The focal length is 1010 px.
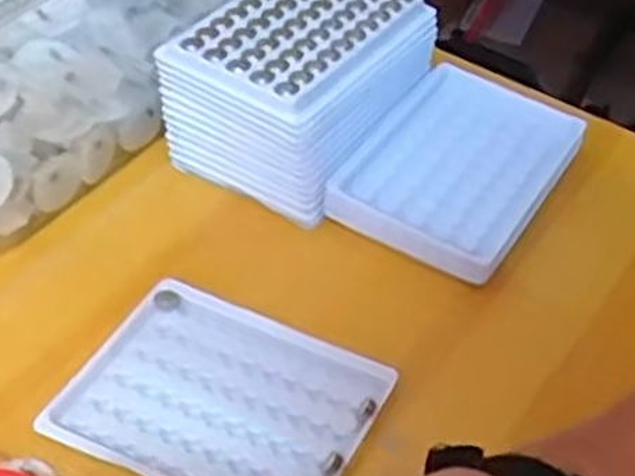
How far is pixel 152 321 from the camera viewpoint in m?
0.499

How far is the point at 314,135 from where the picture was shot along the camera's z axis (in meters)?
0.514

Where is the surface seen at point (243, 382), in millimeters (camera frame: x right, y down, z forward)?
(-31, 65, 476)

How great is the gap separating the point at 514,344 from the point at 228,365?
0.149m

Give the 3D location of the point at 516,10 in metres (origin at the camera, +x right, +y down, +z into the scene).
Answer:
(0.288, -0.330, 1.427)

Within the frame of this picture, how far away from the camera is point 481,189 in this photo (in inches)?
21.03

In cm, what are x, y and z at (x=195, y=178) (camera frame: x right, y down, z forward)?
(-6.5, -3.3, 57.0)

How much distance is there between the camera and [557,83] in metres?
1.296

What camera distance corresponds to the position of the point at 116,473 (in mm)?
444

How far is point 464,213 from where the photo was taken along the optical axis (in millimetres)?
521

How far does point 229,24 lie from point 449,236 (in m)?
0.161

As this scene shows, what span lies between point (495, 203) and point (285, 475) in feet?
0.599

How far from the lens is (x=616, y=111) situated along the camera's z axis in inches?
49.47

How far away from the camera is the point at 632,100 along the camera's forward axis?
1.250 m

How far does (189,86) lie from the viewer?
1.759 ft

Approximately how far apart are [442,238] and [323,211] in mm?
68

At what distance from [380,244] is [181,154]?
0.121 m
